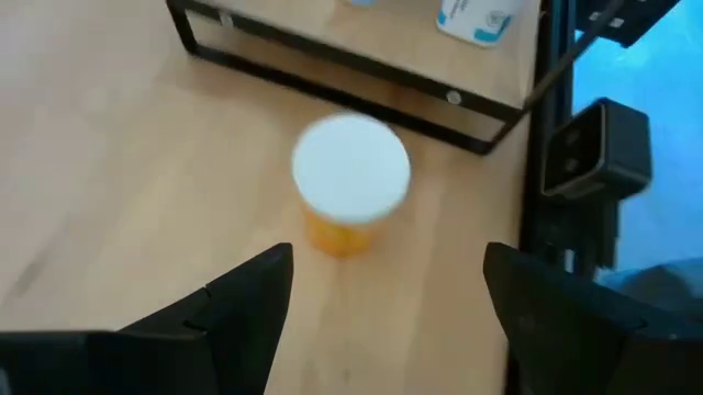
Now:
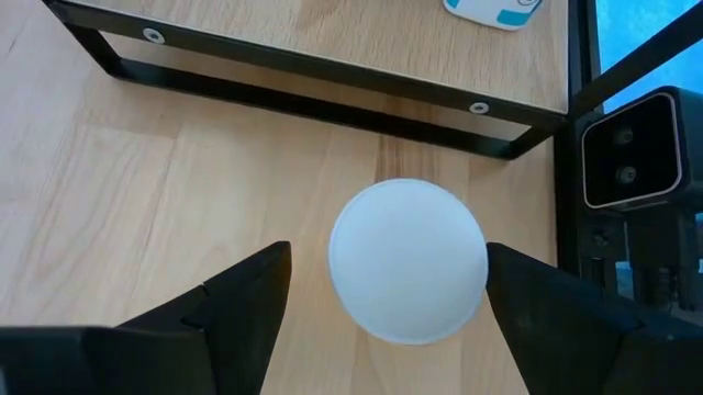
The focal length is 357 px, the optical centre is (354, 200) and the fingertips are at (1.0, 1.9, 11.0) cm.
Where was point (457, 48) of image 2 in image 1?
[442, 54]
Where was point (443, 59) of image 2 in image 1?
[430, 60]
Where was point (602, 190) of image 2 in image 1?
[554, 180]
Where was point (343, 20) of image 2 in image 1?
[361, 25]
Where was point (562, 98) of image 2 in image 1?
[520, 97]
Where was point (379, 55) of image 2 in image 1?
[383, 50]
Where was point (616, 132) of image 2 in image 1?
[569, 134]
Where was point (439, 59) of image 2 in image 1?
[427, 59]
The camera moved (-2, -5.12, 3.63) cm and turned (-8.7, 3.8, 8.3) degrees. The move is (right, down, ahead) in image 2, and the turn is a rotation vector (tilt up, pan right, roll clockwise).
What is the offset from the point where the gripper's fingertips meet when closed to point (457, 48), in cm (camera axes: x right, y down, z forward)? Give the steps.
Same point in image 1: (442, 54)
Lens distortion: small
Without the rotation = (442, 54) rotated by (8.7, -3.8, -8.3) degrees = (396, -22)
Disparity in y = -22 - 48 = -70 px
Pixels from centre = -22 - 200 = -222 px
Depth = (focal length · move down - pixels from centre · move ahead) / disparity = (357 · (-5.12) - (-222) · 3.63) / (-70) = (-1827.84 - (-805.86)) / (-70) = -1021.98 / (-70) = 14.6 cm
Right of the camera = (x - centre x) · depth / focal length = (457 - 354) · 14.6 / 357 = 4.2 cm
Down from the camera = (y - centre y) · depth / focal length = (48 - 200) · 14.6 / 357 = -6.2 cm
From the fingertips = (right, down, depth) - fingertips = (4.2, -6.2, 14.6) - (1.0, 1.9, 11.0) = (3.2, -8.1, 3.6) cm
Between the fingers? no
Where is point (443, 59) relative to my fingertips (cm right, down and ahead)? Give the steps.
Same point in image 1: (430, 60)
Lens distortion: small
Without the rotation = (430, 60) rotated by (8.7, -3.8, -8.3) degrees = (384, -14)
Disparity in y = -14 - 59 = -73 px
Pixels from centre = -14 - 200 = -214 px
Depth = (focal length · move down - pixels from centre · move ahead) / disparity = (357 · (-5.12) - (-214) · 3.63) / (-73) = (-1827.84 - (-776.82)) / (-73) = -1051.02 / (-73) = 14.4 cm
Right of the camera = (x - centre x) · depth / focal length = (443 - 354) · 14.4 / 357 = 3.6 cm
Down from the camera = (y - centre y) · depth / focal length = (59 - 200) · 14.4 / 357 = -5.7 cm
From the fingertips = (right, down, depth) - fingertips = (3.6, -5.7, 14.4) - (1.0, 1.9, 11.0) = (2.6, -7.6, 3.4) cm
Between the fingers? no
